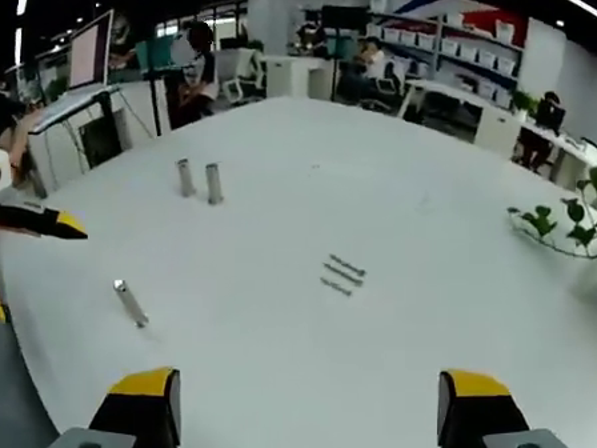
(1) If I'm looking through this camera, how far away is the point at x=281, y=47? Round it. Tell me briefly.
Solution: Depth: 16 feet.
(2) How far away from the viewer does the point at x=292, y=15 sit? Round it. Tell me briefly.
Solution: Maybe 15 feet.
(3) Is the camera closer to the point at x=408, y=95 than to the point at x=320, y=43?
Solution: Yes
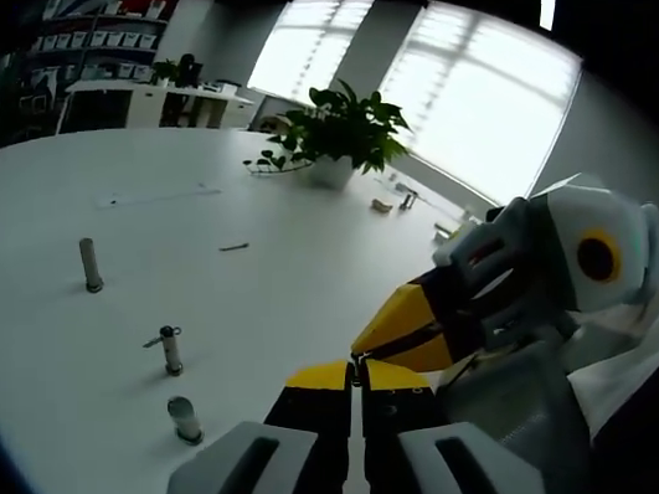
(4) If I'm looking through this camera, how far away is the point at x=467, y=170? Round it. Tell me briefly.
Solution: Depth: 7 feet.
(5) How far away from the viewer does the point at x=130, y=227 sit? Round it. Tell me briefly.
Solution: Maybe 1 foot.
(6) Is the camera closer to the point at x=421, y=263 than to the point at x=168, y=318?
Solution: No
